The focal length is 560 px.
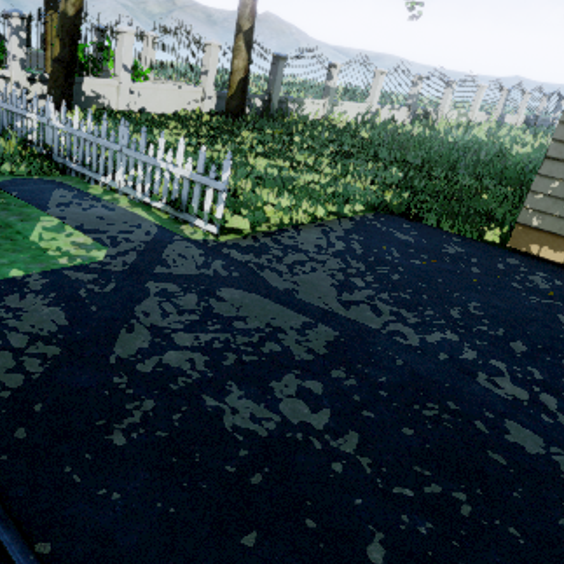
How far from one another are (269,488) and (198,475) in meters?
0.45

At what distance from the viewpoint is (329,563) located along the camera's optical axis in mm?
2940

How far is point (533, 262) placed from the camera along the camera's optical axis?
9.02m

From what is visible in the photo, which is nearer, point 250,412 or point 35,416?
point 35,416

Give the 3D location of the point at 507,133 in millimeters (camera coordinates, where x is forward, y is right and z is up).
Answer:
(27155, 9236, 6118)

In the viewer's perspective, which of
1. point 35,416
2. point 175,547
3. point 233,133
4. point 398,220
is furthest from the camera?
point 233,133

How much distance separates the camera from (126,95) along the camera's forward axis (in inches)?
655

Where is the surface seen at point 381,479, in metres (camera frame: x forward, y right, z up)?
(3.68, 0.62, -1.29)

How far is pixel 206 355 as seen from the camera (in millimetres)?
4693

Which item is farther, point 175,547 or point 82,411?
point 82,411

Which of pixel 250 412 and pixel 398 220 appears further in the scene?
pixel 398 220

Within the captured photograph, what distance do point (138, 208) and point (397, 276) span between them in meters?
3.88

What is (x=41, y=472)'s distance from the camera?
308 centimetres

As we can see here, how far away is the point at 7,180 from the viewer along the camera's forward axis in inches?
348

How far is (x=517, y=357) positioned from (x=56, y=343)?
172 inches

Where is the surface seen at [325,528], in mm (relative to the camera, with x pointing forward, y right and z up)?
(3163, 239, -1417)

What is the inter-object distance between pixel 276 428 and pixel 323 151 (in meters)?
12.3

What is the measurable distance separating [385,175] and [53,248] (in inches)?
308

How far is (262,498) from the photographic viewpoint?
129 inches

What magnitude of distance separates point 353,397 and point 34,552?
2716 mm

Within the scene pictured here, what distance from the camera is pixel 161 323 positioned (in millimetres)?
5062

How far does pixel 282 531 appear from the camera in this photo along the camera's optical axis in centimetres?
307

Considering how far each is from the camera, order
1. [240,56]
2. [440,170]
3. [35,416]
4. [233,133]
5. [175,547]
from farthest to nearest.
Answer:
[240,56] → [233,133] → [440,170] → [35,416] → [175,547]
